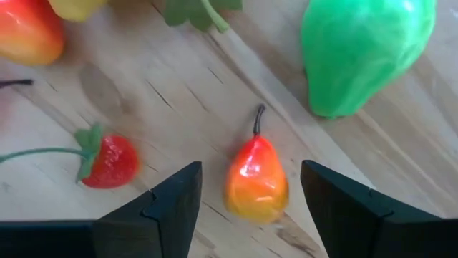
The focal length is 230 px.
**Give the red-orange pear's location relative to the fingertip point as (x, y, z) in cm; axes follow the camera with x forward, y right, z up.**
[-1.2, -0.1, -0.4]

